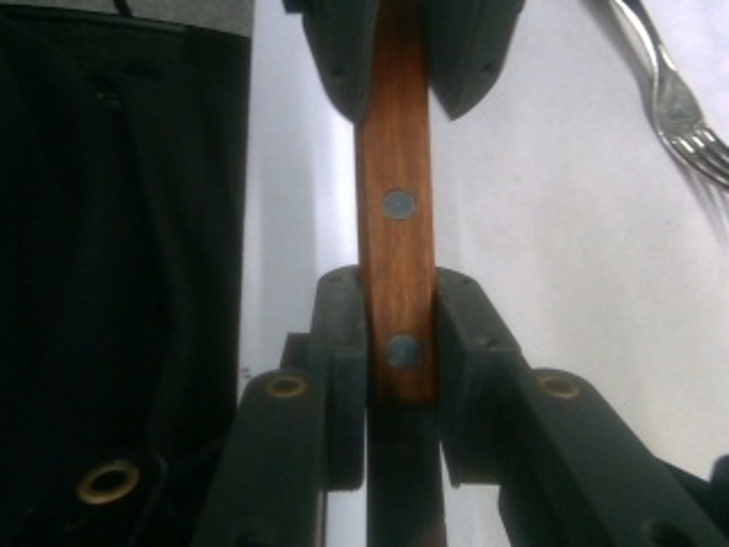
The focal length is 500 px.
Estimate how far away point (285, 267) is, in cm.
14.1
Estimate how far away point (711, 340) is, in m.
0.159
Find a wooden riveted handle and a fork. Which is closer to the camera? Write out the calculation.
Wooden riveted handle: pixel (395, 235), depth: about 8.5 cm
Fork: pixel (700, 151), depth: about 18.0 cm
Compare the depths: 8.5 < 18.0
Answer: wooden riveted handle
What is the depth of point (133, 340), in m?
0.151
